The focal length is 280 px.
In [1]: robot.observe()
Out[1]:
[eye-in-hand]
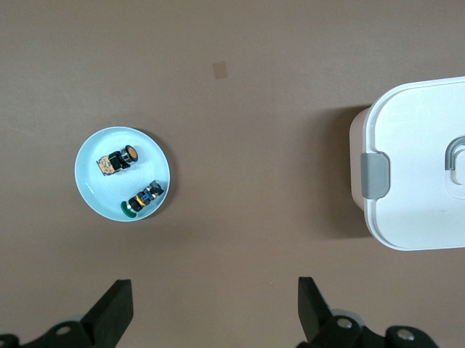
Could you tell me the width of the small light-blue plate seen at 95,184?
Roughly 0.186 m.

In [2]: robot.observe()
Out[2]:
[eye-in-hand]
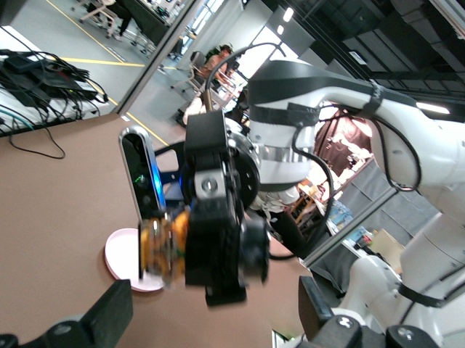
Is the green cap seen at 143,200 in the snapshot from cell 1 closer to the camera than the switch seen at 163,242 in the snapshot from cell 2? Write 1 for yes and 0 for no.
0

